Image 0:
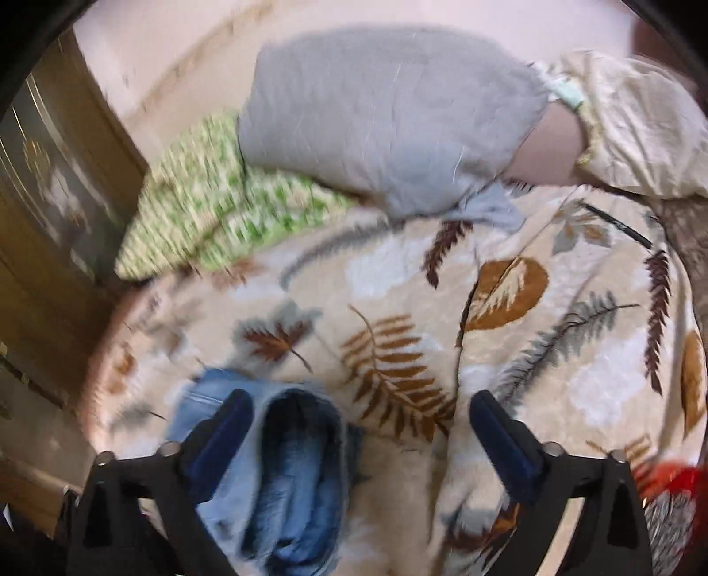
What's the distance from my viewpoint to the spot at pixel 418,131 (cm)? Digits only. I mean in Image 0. 31.2
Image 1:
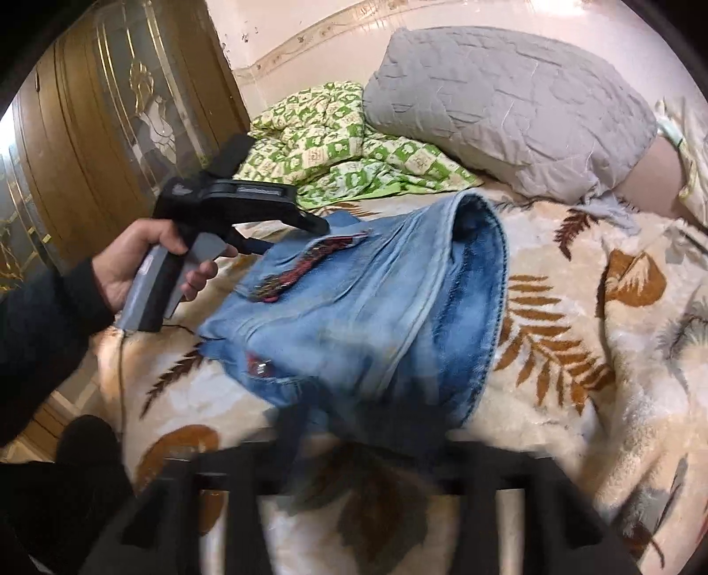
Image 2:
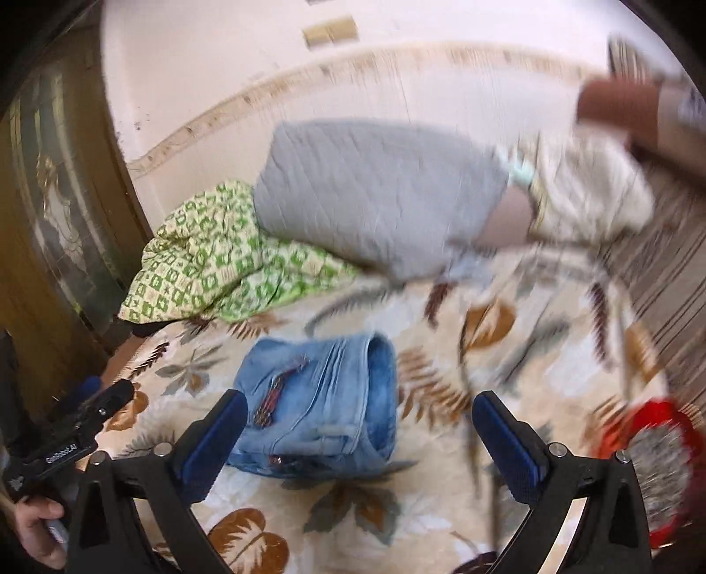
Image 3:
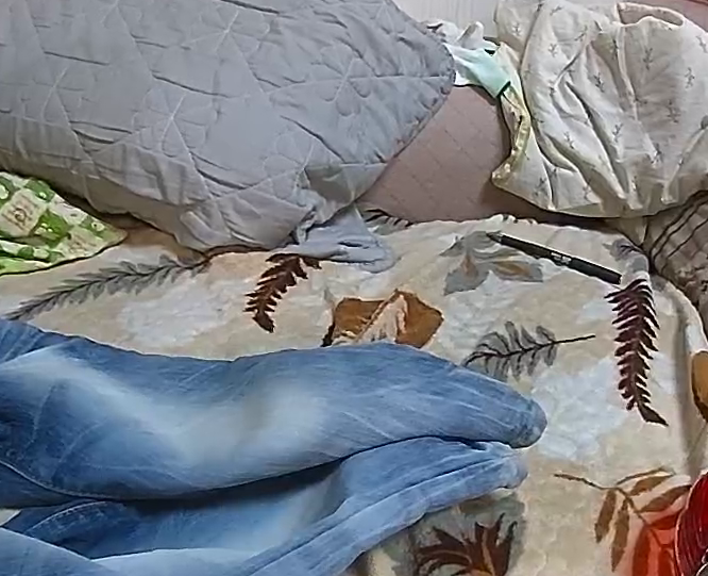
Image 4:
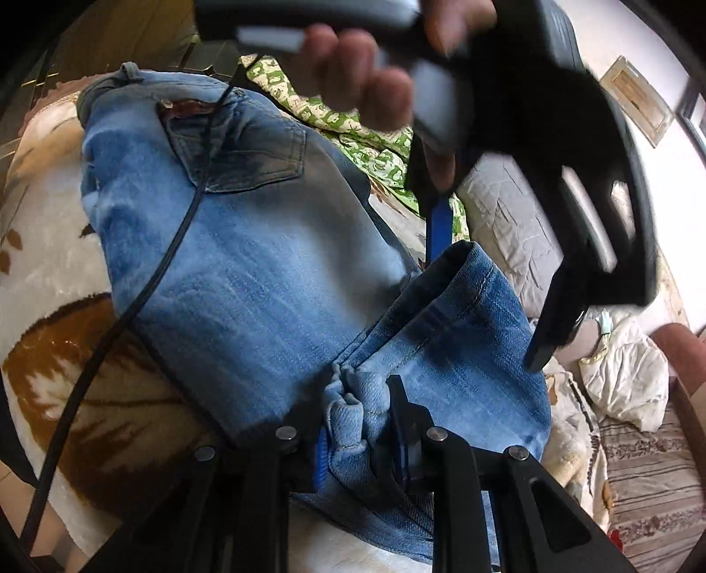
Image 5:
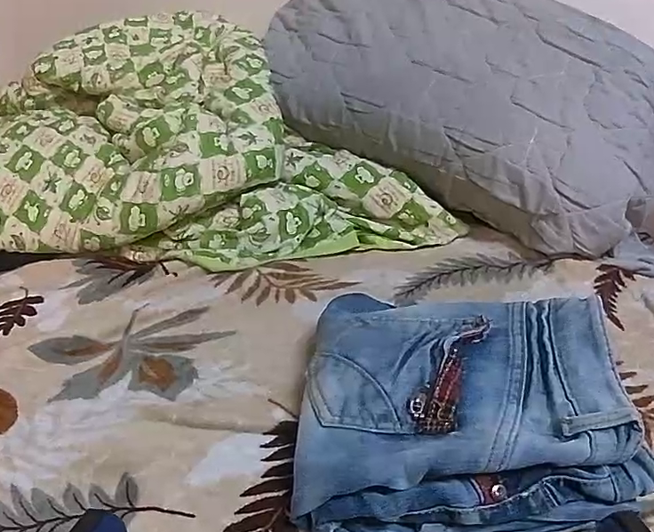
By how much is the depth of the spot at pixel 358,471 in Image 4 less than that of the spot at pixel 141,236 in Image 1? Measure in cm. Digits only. 7.6
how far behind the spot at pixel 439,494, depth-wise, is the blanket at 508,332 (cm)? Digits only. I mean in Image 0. 8.8
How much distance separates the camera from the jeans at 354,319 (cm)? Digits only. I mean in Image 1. 14.4
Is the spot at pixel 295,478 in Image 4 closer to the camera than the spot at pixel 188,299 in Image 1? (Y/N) Y.
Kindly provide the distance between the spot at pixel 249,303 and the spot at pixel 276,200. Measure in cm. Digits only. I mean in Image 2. 26.5
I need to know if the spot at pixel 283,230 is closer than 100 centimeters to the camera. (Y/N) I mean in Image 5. Y.
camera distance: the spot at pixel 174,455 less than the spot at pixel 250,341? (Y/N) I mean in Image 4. Y.
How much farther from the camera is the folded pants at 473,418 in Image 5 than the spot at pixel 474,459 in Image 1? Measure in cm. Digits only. 25.0
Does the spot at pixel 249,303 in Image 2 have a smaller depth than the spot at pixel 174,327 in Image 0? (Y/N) N.
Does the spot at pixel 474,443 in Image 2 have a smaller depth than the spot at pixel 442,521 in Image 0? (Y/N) N.
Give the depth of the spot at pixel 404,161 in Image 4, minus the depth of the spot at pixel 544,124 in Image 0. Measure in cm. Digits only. 17.0
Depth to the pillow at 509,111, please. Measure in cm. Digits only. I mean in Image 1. 27.3
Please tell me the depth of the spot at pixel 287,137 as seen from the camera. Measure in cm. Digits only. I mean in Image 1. 54.9
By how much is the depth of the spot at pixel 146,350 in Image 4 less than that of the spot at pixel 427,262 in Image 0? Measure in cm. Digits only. 26.9
